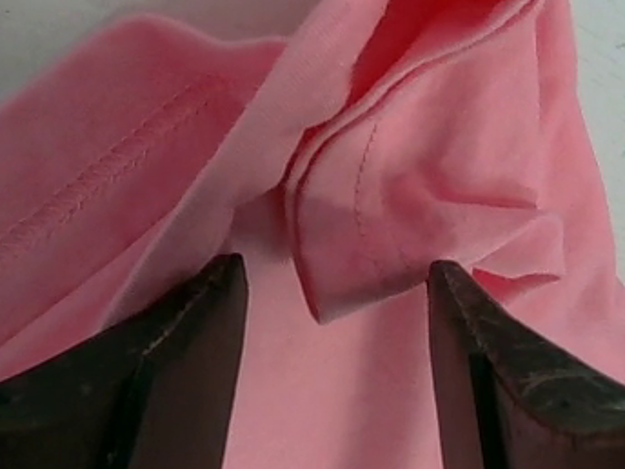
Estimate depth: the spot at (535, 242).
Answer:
About 6.4 inches from the camera.
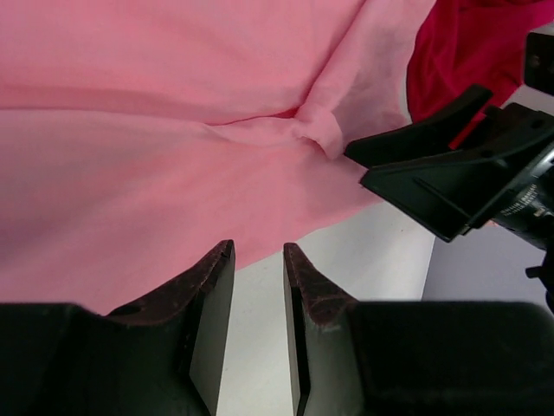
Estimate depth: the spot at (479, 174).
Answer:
About 9.0 inches from the camera.
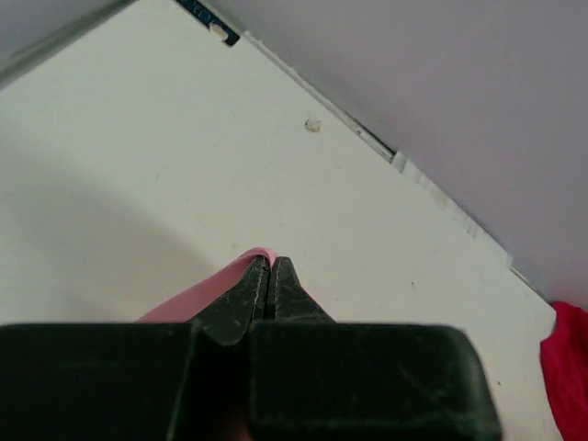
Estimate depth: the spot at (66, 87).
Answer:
About 13.9 inches from the camera.
